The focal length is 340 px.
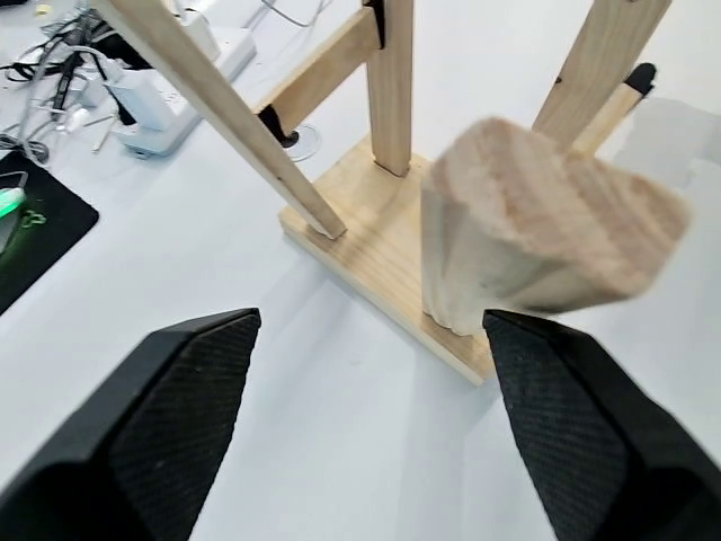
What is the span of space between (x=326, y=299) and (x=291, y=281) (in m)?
0.04

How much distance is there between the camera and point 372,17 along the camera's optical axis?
208mm

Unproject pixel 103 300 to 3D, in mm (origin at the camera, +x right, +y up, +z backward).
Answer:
(-269, -4, -348)

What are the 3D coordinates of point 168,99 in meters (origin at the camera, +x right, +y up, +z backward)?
(-0.251, 0.247, -0.430)

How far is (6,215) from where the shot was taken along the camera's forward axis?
0.42 m

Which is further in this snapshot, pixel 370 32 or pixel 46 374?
pixel 46 374

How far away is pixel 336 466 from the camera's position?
0.807ft

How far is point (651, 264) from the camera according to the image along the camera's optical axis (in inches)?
2.60

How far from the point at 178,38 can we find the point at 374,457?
0.825 ft

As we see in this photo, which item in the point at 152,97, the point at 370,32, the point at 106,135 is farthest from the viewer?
the point at 106,135

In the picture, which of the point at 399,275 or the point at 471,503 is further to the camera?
the point at 399,275

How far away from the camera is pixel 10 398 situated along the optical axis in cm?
31.7

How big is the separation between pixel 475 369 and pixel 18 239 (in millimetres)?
544

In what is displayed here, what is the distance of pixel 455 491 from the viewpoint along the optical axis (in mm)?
227

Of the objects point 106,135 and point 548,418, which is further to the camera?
point 106,135

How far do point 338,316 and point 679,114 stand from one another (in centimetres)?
37.6

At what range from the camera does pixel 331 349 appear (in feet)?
0.93

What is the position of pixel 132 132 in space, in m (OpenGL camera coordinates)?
(-0.289, 0.201, -0.420)

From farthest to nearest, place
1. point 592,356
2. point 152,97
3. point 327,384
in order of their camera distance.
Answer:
point 152,97, point 327,384, point 592,356

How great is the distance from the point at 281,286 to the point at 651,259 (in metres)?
0.29

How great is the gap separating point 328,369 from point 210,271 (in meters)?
0.16

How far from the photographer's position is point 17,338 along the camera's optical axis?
34.7 cm

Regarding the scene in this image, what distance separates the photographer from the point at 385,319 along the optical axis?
0.941ft
